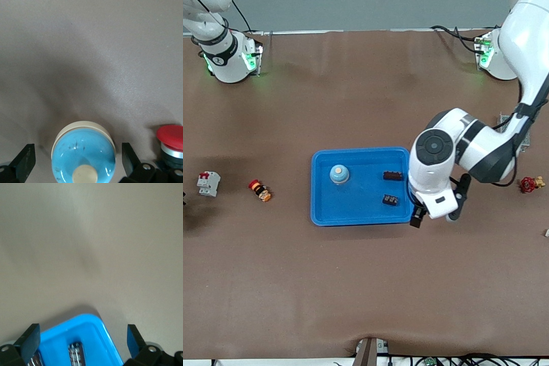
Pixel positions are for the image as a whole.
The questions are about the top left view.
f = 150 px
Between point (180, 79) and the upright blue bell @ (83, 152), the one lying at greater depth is point (180, 79).
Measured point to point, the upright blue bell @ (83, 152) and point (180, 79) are 11.8 cm apart.
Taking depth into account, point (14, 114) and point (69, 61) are 7.6 cm apart.
